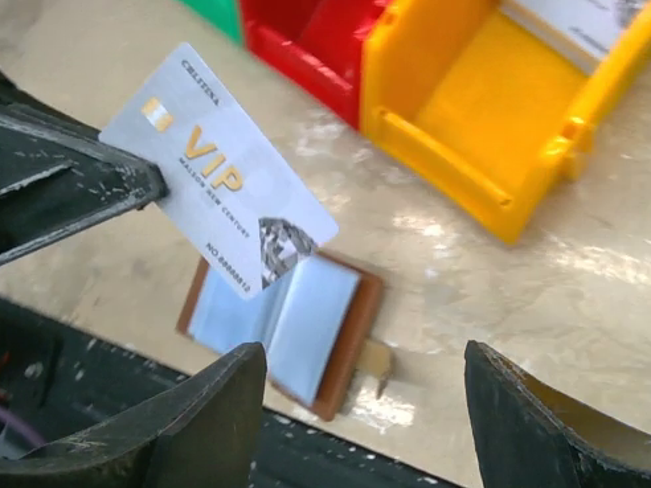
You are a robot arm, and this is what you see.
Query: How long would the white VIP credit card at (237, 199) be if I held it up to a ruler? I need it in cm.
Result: 8 centimeters
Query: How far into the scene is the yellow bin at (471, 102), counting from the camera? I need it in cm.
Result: 33 centimeters
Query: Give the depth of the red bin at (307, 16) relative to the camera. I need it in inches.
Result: 15 inches
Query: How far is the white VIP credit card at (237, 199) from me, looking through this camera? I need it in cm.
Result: 19 centimeters
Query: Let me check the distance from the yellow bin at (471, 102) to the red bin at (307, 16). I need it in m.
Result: 0.14 meters
